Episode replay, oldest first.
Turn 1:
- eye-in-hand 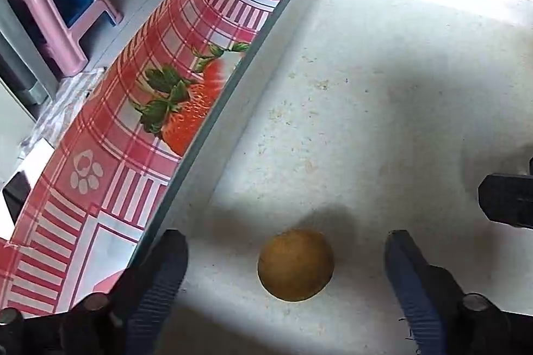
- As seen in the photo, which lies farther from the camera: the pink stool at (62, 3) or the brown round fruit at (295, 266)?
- That's the pink stool.
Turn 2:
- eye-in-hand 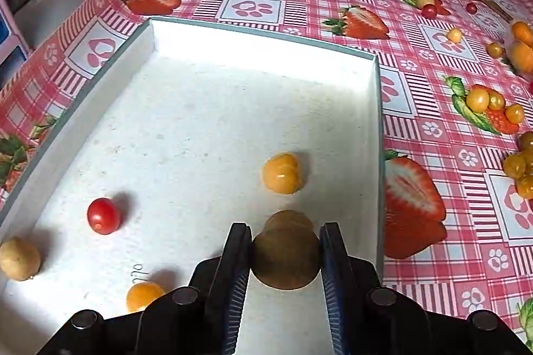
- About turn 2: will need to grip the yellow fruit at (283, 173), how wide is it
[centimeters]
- Close to 2.5 cm.
